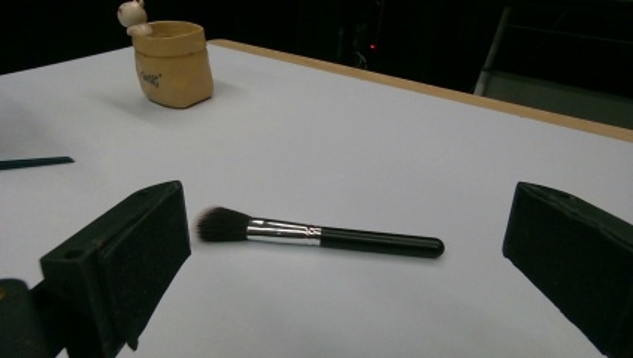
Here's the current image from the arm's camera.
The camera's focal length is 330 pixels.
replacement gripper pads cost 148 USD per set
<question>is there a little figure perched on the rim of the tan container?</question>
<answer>yes, a small pale one</answer>
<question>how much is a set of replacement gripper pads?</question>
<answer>148 USD</answer>
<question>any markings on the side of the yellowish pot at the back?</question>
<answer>Yes, there's some dark script-style lettering on its side.</answer>
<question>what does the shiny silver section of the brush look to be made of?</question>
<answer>metal, by the look of it</answer>
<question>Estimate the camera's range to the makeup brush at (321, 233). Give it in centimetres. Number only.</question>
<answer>19.5</answer>
